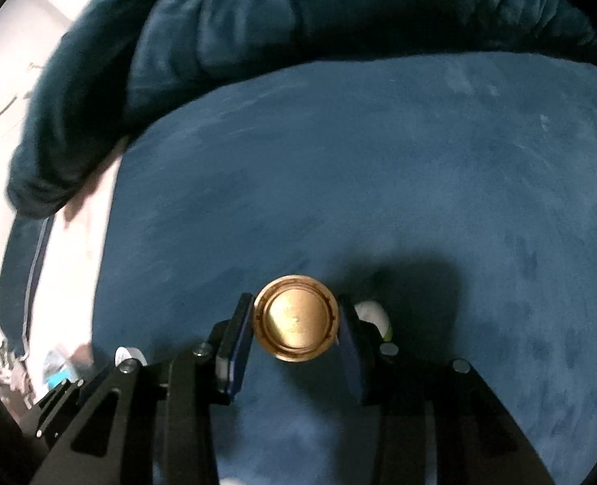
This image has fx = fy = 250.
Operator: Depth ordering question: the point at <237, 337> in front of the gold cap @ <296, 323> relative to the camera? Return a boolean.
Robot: true
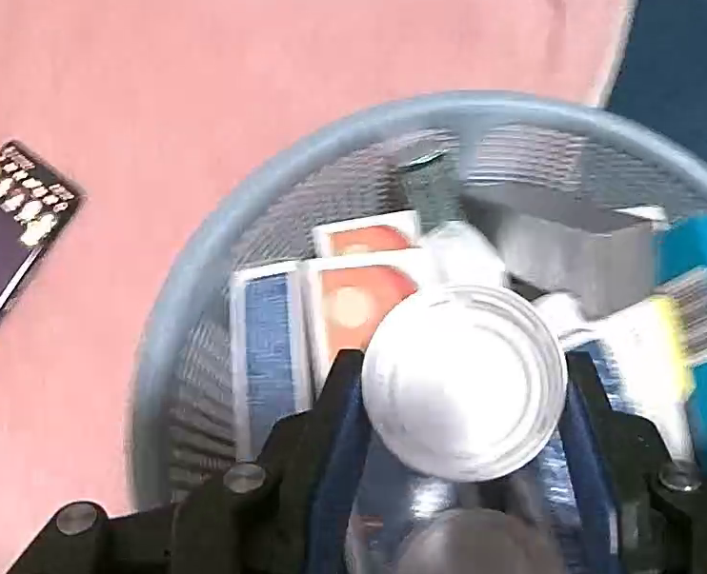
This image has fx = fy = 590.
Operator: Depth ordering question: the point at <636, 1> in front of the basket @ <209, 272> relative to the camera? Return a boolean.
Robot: false
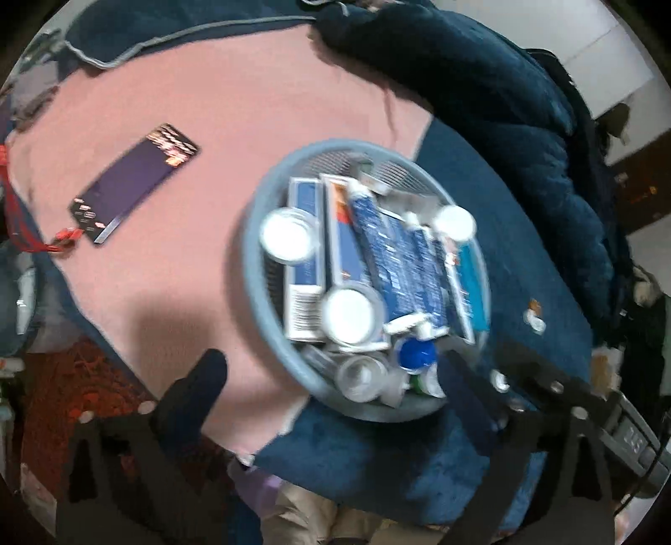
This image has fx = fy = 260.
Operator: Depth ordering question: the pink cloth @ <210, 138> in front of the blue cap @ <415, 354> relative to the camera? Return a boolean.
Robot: false
